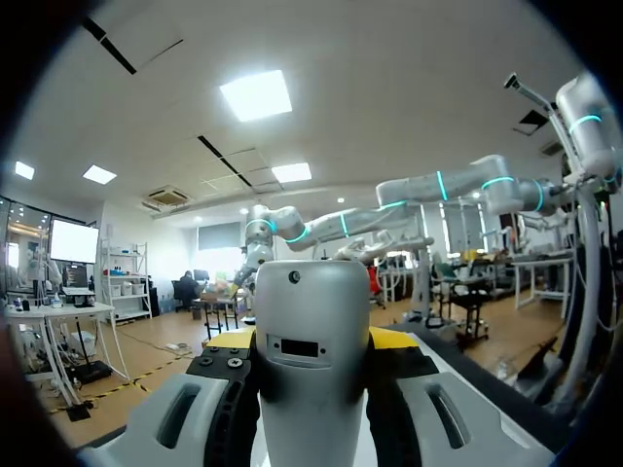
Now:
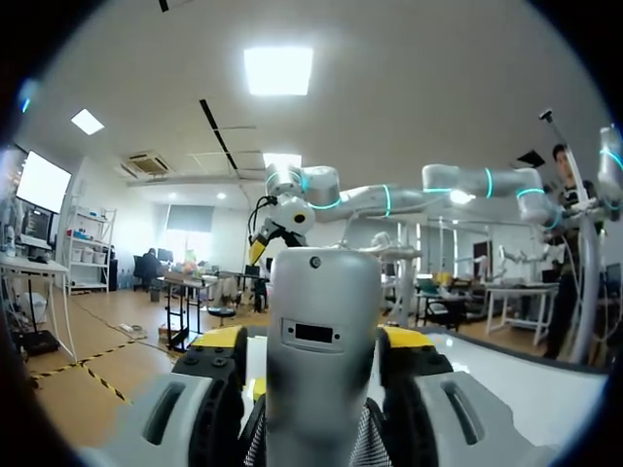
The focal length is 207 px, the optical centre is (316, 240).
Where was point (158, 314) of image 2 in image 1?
[200, 331]
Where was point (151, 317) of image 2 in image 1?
[194, 334]
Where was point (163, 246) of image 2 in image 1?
[198, 267]
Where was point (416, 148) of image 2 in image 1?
[414, 133]
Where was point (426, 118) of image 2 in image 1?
[414, 102]
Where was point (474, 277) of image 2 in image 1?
[502, 250]
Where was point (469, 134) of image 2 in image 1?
[463, 108]
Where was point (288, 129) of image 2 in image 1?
[287, 143]
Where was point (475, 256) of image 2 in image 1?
[502, 227]
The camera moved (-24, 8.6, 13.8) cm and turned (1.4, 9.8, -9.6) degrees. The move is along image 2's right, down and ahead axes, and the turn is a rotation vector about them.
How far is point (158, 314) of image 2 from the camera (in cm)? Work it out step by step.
In image 1: (200, 331)
Lens distortion: too large to triangulate
Depth ~ 239.8 cm
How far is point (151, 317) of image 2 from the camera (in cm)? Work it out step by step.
In image 1: (194, 334)
Lens distortion: too large to triangulate
Depth ~ 216.9 cm
